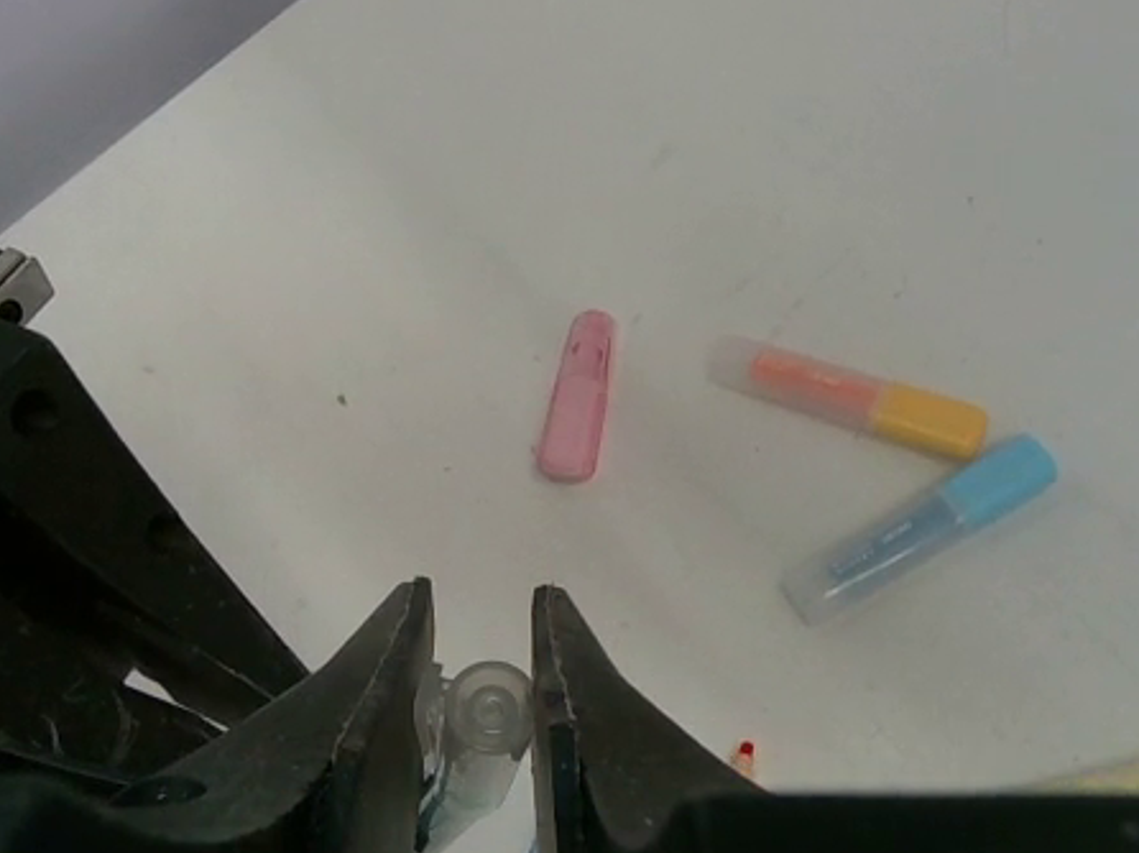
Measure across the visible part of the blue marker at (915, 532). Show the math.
Real size ~ 11.9 cm
Opposite edges: (794, 607), (1047, 452)
Size in pixels = sqrt((1047 - 794)**2 + (607 - 452)**2) = 297 px
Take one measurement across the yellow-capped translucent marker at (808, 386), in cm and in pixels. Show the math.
Real size ~ 12.3 cm
Opposite edges: (712, 359), (984, 437)
Size in pixels = sqrt((984 - 712)**2 + (437 - 359)**2) = 283 px
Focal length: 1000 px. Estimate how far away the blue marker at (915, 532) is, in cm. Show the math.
Depth = focal length * real size / size in pixels = 1000 * 11.9 / 297 = 40.1 cm
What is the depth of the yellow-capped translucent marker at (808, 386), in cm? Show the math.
Depth = focal length * real size / size in pixels = 1000 * 12.3 / 283 = 43.5 cm
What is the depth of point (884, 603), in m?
0.414
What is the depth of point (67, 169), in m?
0.654
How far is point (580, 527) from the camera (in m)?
0.456
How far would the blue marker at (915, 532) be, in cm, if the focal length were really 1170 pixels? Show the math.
Depth = focal length * real size / size in pixels = 1170 * 11.9 / 297 = 46.9 cm
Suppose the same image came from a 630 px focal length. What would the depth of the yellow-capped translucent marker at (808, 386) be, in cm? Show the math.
Depth = focal length * real size / size in pixels = 630 * 12.3 / 283 = 27.4 cm
